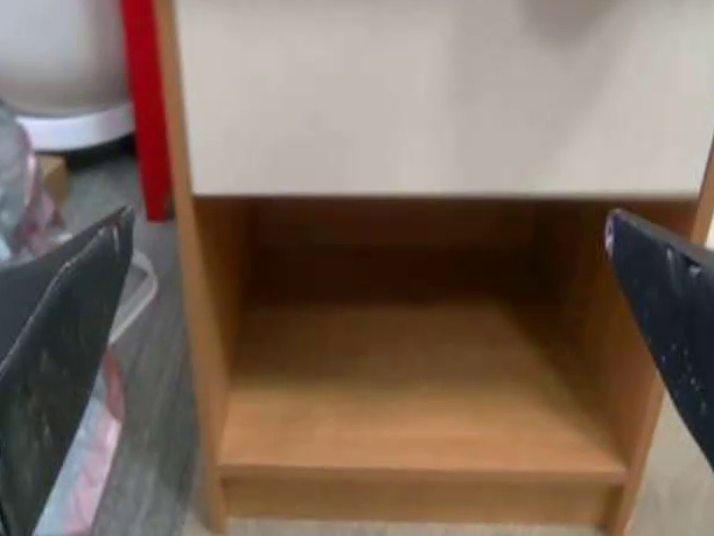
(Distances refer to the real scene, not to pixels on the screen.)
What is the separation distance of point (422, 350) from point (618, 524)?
21.8cm

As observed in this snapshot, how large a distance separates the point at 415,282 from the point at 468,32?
384 mm

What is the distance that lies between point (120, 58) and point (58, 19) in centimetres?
11.2

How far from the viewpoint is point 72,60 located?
3.041 ft

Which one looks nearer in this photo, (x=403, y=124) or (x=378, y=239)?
(x=403, y=124)

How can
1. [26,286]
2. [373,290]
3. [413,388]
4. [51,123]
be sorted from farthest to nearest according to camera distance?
[51,123] → [373,290] → [413,388] → [26,286]

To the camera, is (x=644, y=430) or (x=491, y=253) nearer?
(x=644, y=430)

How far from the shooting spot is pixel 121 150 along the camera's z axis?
3.518 ft

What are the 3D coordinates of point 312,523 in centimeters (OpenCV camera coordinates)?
(-4.5, 18.5, 56.5)

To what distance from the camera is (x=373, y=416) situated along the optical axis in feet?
1.876

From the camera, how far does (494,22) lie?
1.169 ft

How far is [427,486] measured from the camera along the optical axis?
1.811 ft

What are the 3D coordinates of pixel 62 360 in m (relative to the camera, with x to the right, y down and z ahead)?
(-0.048, 0.011, 0.091)

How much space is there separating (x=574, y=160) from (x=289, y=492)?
0.338 meters

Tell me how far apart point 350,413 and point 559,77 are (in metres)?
0.313

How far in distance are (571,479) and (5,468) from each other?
53.7 centimetres

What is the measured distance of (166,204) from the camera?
35.80 inches

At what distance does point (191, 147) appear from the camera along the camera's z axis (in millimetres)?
384

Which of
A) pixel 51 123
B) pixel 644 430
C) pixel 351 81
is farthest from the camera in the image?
pixel 51 123

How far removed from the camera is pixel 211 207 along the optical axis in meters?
0.469

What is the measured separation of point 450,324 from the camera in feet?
2.196

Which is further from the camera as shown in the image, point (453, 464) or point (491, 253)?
point (491, 253)

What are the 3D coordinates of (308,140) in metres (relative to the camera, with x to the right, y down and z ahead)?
(-0.034, -0.065, 0.385)
